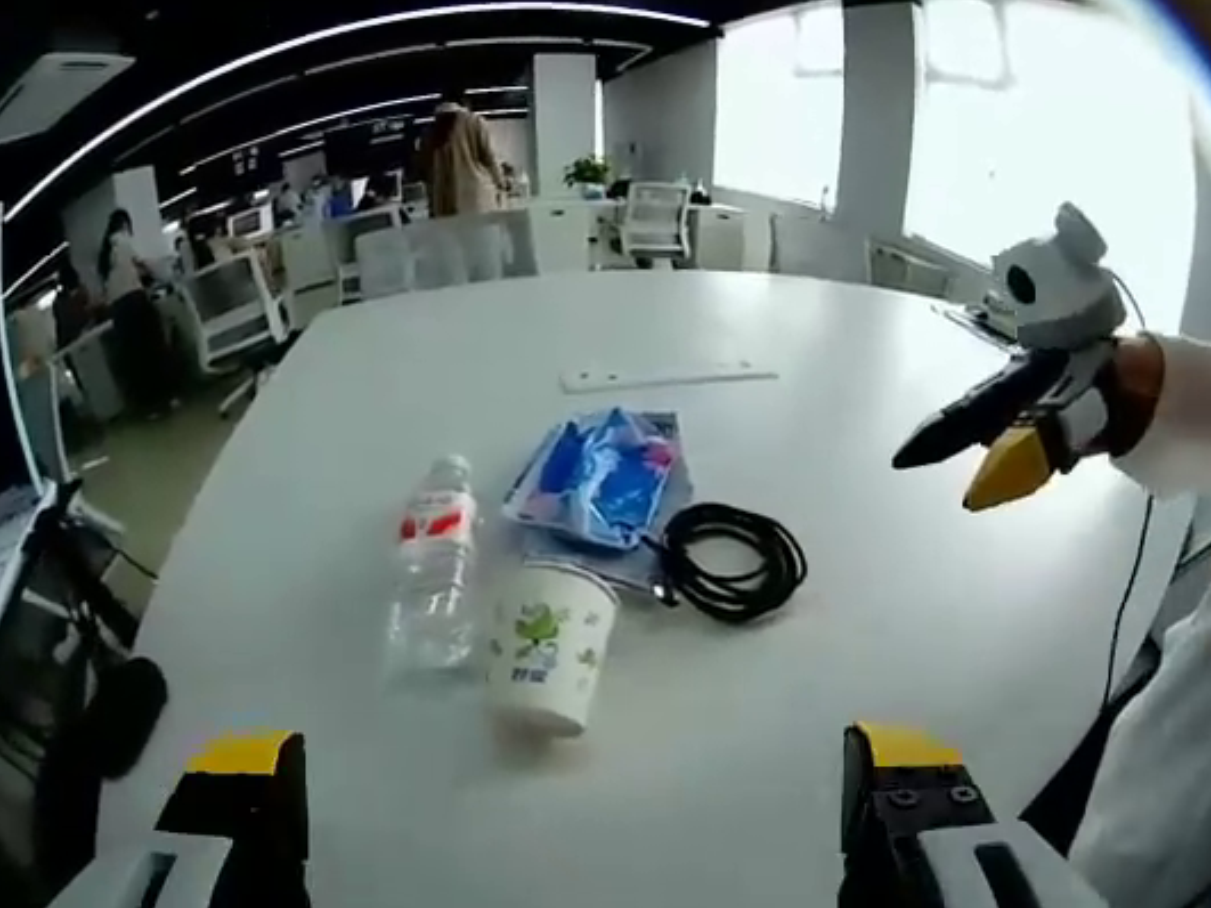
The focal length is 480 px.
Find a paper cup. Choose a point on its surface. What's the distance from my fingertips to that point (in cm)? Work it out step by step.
Where the fingertips would meet: pixel (565, 709), depth ≈ 12.4 cm
Paper cup: pixel (553, 619), depth ≈ 24.0 cm
Ahead = object depth − fingertip depth = 24.0 − 12.4 = 11.6 cm
Right of the fingertips ≈ -0.9 cm
Down from the fingertips ≈ -0.2 cm
Distance = √(ahead² + right² + down²) = √(11.6² + (-0.9)² + (-0.2)²) = 11.6 cm
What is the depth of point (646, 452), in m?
0.407
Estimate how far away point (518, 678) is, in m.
0.221
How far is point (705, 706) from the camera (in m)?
0.261
